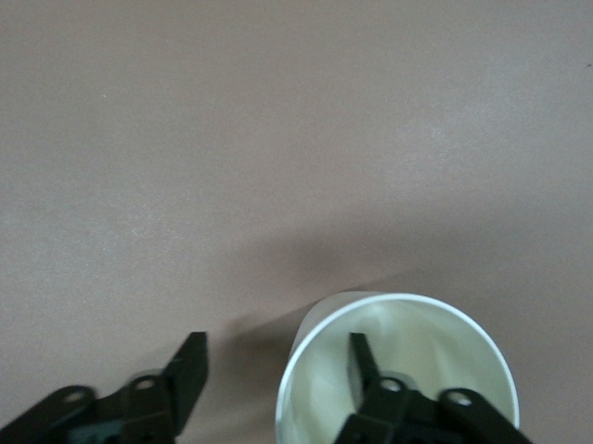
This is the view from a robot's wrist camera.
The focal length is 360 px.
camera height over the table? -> It's 0.196 m up.
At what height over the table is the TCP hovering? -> The drop is 0.027 m.
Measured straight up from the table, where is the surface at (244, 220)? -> Its height is 0.000 m.
